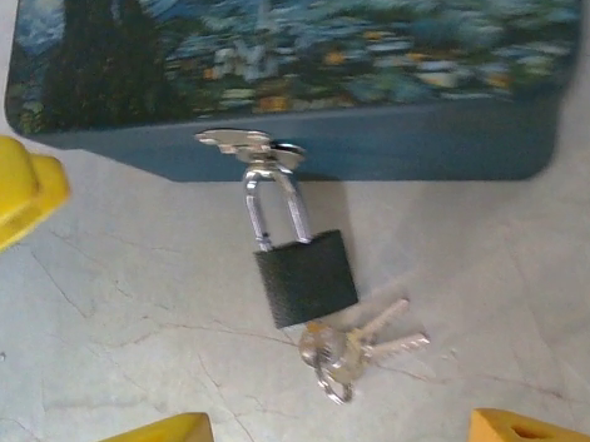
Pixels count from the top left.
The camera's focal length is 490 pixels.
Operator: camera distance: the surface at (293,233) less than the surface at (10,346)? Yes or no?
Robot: yes
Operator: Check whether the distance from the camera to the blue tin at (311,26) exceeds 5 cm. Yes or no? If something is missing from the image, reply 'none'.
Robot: yes
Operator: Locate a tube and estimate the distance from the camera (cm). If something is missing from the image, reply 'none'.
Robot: none
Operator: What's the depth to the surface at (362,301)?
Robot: 18 cm
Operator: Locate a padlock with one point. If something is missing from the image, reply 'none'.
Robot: (305,277)
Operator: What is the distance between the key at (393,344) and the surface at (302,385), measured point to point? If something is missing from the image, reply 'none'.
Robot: 4 cm
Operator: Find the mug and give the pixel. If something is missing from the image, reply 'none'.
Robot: none
